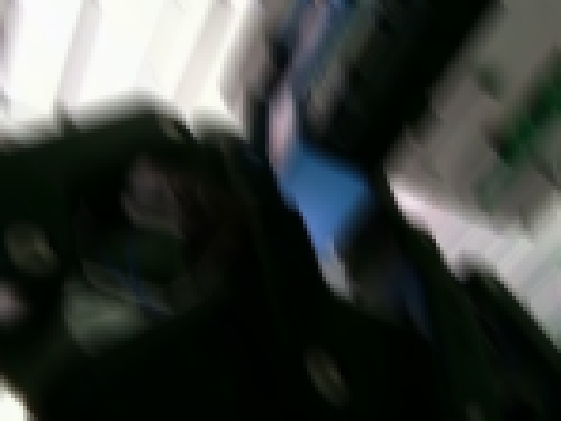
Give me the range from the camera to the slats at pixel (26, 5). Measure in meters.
0.236

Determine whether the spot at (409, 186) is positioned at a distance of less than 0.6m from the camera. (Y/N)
Y

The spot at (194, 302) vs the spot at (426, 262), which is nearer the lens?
spot at (194, 302)

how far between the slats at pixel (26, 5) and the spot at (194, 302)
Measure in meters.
0.235

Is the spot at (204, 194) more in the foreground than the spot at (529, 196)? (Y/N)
Y

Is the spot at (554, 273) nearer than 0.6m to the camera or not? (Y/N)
Y

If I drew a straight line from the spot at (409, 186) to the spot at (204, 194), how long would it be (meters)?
0.209

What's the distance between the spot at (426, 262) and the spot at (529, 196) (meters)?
0.198

